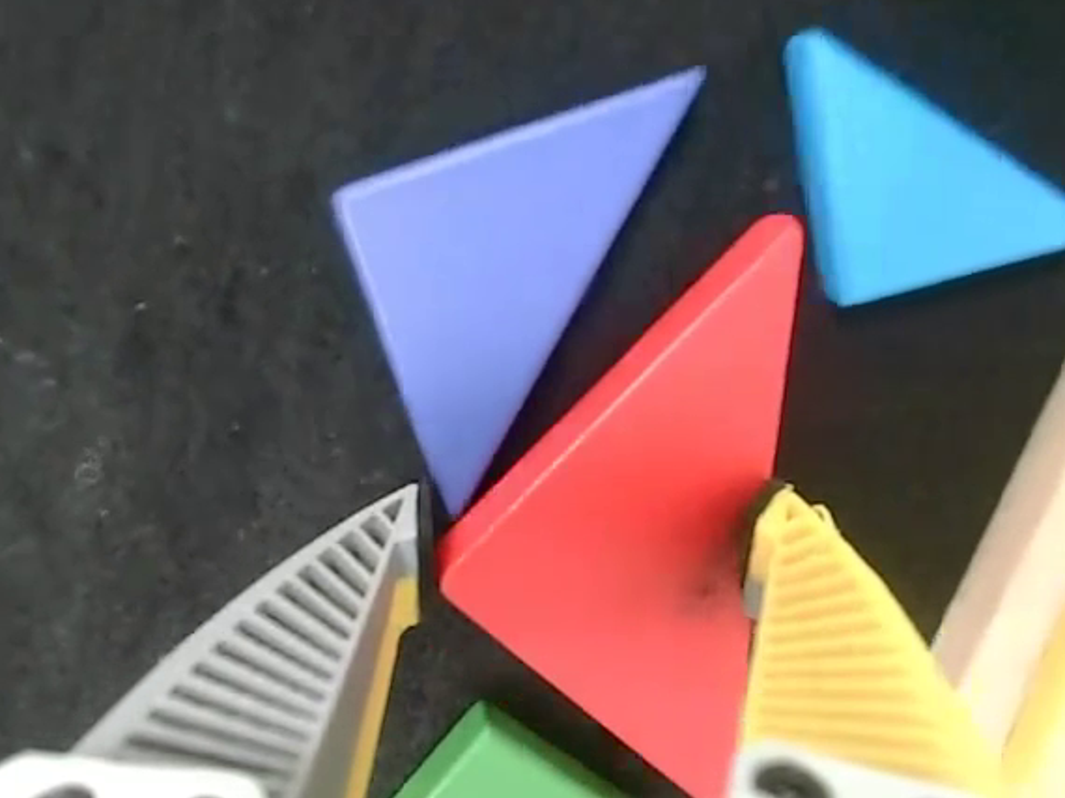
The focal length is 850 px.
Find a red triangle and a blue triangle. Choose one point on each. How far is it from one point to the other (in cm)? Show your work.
Red triangle: at (595, 561), depth ≈ 12.1 cm
Blue triangle: at (479, 243), depth ≈ 11.1 cm
Offset in the image plane ≈ 4.7 cm
Depth offset = 12.1 − 11.1 = 1.0 cm
Distance = √(offset in the image plane² + depth offset²) = √(4.7² + 1.0²) = 4.8 cm
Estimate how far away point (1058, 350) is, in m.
0.120
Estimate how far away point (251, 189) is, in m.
0.113
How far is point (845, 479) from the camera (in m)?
0.126
